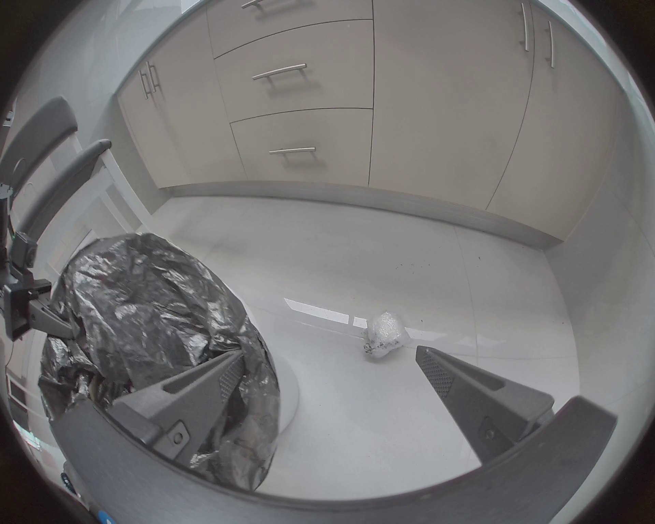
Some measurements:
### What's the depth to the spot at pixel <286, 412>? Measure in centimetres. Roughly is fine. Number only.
25

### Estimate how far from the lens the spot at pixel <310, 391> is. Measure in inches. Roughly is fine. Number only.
11

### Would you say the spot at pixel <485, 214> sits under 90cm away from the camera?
Yes

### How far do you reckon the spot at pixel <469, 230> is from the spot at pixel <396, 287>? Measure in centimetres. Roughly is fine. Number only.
41

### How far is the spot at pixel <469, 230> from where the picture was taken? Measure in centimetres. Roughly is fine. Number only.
53

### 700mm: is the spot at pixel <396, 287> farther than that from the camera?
No

